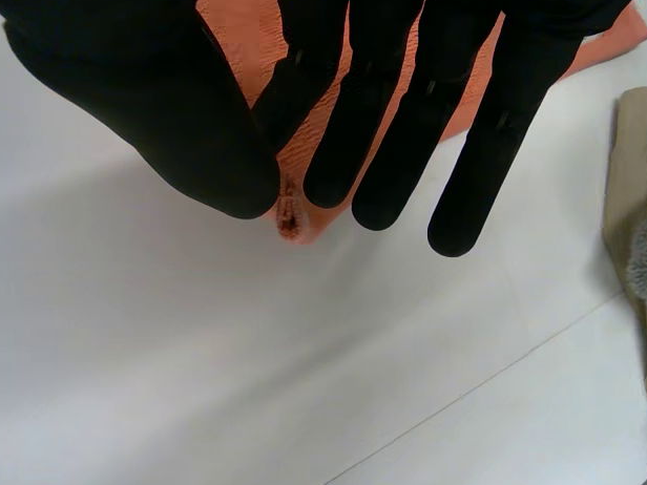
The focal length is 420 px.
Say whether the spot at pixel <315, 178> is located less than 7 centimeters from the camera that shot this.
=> no
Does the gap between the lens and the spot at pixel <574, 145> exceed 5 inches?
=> yes
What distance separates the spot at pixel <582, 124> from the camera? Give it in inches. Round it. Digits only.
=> 11
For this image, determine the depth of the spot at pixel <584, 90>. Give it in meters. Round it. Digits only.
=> 0.28
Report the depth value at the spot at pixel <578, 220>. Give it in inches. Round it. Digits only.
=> 11
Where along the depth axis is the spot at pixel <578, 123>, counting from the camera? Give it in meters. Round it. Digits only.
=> 0.28
